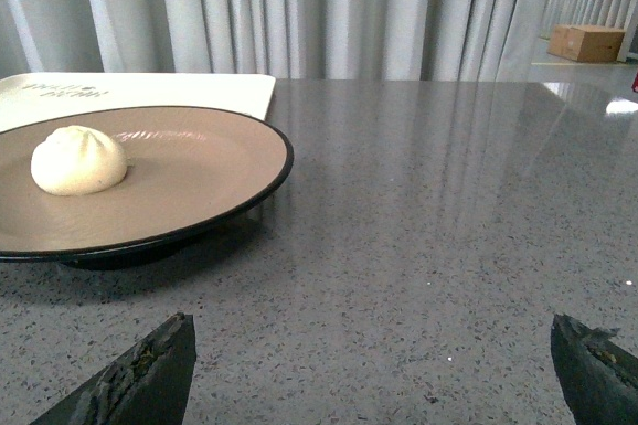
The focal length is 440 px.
Query: After giving the photo a quarter turn to the left, is the gripper below or above the white bun?
1) above 2) below
Result: 1
Query: To set a sponge in the same half of the image as the white bun, should the robot put it in the left or right half?
1) right 2) left
Result: 2
Query: After flipping this image so top swaps with bottom, is the plate located at (204, 165) on the left or right?
1) right 2) left
Result: 2
